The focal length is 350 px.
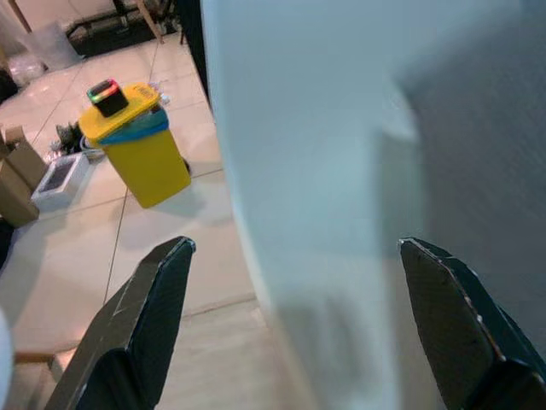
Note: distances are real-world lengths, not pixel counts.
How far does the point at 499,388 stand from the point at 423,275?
0.033 m

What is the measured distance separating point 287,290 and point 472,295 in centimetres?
21.7

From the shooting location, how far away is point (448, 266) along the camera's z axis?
83 millimetres

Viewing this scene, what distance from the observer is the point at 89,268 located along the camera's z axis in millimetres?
960

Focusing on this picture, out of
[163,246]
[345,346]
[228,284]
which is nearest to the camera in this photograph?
[163,246]

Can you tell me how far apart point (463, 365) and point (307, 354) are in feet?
0.612

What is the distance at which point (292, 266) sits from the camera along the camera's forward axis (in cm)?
30.2

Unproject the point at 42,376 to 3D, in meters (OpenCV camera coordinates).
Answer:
(-0.508, 0.372, 0.751)

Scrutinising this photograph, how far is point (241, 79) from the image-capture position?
33.1 cm

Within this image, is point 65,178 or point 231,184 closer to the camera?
point 231,184

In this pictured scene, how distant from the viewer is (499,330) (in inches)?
2.69

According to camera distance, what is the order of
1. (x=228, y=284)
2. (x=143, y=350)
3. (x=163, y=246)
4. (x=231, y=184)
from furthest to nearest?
(x=228, y=284)
(x=231, y=184)
(x=163, y=246)
(x=143, y=350)

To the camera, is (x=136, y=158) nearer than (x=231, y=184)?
No

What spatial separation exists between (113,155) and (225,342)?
59.7cm

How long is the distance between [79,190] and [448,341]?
55.36 inches

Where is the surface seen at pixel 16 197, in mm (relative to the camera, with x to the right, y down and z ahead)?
(-845, -23, 1125)

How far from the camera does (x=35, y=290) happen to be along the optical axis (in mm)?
948

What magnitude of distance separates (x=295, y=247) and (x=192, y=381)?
49.7cm

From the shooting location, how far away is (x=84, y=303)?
34.21 inches

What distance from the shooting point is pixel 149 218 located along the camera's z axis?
1065 mm

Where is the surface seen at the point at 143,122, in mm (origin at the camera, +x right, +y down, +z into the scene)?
(-360, -223, 945)

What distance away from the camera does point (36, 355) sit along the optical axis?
78.3 cm
